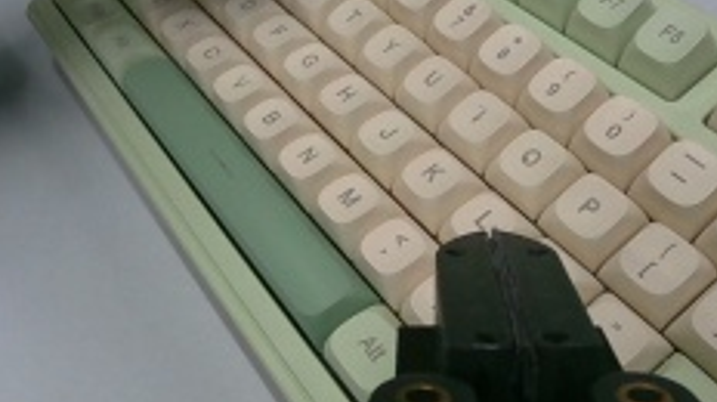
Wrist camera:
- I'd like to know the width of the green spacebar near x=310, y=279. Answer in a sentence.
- The real-world width of the green spacebar near x=310, y=279 is close to 0.016 m.
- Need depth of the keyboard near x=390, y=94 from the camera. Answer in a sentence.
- The image puts the keyboard near x=390, y=94 at a depth of 0.185 m.
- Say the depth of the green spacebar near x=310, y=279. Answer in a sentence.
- The camera sees the green spacebar near x=310, y=279 at a depth of 0.155 m.
